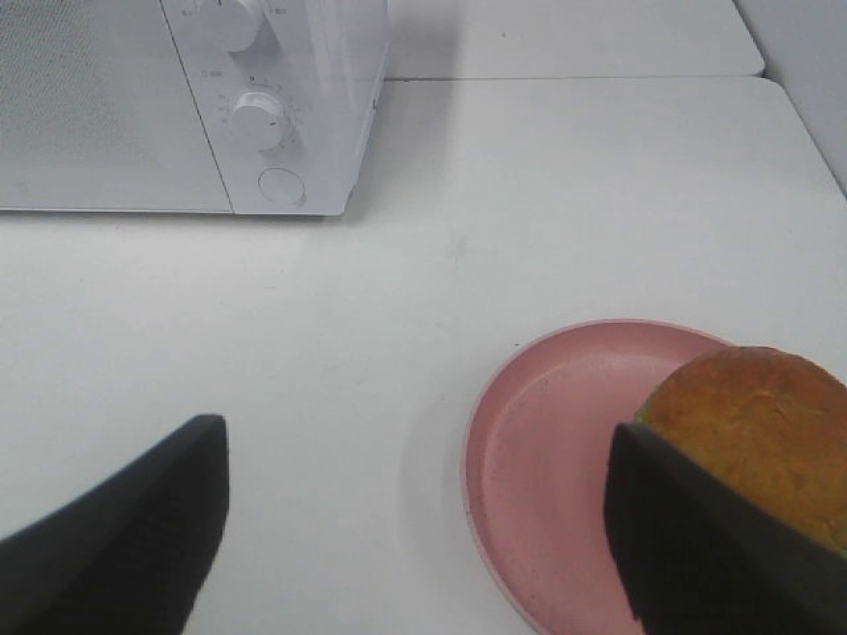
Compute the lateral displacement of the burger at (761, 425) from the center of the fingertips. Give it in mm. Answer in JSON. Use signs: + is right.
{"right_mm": 142}
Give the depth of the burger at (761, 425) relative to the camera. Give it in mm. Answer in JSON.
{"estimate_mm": 277}
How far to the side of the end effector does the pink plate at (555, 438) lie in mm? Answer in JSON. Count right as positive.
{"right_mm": 81}
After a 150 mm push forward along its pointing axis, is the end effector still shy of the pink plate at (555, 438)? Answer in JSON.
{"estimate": true}
